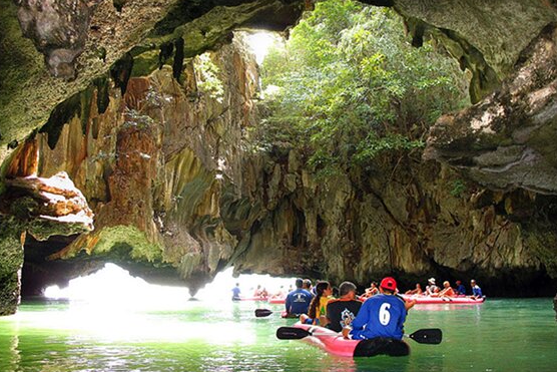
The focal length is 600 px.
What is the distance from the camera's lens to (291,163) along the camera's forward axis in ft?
89.6

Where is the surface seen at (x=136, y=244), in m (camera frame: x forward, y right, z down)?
(19.68, -4.69, 1.92)

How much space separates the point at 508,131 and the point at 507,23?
213cm

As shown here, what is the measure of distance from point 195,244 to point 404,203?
8.87 m

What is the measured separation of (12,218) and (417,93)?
600 inches

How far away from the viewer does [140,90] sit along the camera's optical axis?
730 inches

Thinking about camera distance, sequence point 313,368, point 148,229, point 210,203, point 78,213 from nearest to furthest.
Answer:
point 313,368
point 78,213
point 148,229
point 210,203

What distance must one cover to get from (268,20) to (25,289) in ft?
74.6

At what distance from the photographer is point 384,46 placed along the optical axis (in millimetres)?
20521

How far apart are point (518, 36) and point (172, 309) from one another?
1515 cm

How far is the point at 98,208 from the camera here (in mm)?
18009

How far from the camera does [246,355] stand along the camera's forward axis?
7313mm

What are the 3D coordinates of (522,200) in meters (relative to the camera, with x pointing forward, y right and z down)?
(10.94, 4.46, 0.26)

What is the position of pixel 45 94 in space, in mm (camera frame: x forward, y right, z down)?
(9029, -3547, -1388)

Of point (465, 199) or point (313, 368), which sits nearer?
point (313, 368)

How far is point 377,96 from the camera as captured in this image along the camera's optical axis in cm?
2120

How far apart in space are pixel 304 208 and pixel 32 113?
19.8 metres

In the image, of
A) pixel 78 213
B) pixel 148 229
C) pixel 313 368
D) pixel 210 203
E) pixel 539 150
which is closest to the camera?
pixel 313 368

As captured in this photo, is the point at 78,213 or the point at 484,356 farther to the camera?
the point at 78,213

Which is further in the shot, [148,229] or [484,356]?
[148,229]

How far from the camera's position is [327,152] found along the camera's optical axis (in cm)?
2470

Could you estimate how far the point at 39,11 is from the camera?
5681mm

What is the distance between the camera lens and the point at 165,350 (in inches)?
308
